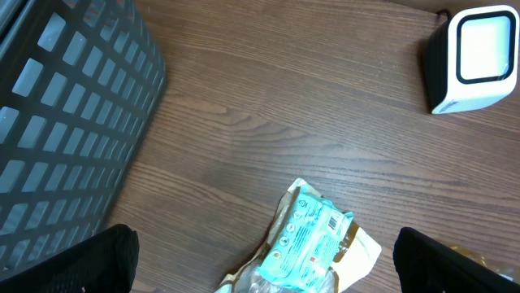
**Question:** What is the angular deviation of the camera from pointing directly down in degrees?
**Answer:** 9

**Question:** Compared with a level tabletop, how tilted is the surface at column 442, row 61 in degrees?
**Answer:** 83

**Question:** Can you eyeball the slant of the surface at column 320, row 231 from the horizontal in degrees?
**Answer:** 18

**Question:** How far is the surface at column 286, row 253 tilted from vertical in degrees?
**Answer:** 81

